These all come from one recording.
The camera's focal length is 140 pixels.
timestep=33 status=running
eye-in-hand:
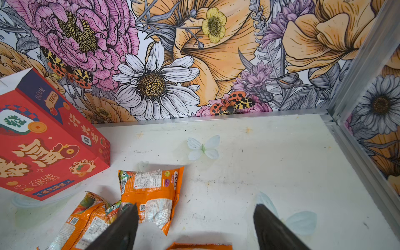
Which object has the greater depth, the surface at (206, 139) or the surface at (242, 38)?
the surface at (206, 139)
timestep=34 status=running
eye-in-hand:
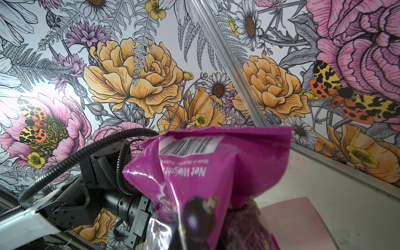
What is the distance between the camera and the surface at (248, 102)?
64.0 cm from the camera.
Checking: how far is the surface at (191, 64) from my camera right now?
56.3 cm from the camera.
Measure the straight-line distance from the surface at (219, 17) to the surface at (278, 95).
32.3 cm
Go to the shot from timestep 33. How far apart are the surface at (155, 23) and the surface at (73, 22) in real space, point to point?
Straight line: 23.0 cm.
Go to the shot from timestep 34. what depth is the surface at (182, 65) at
Approximately 55.8 cm.
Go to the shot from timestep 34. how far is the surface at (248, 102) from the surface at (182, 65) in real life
My estimate is 32.7 cm.
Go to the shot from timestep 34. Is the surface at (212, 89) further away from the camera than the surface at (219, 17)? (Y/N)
Y
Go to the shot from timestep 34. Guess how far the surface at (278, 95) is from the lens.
Approximately 46.6 cm.
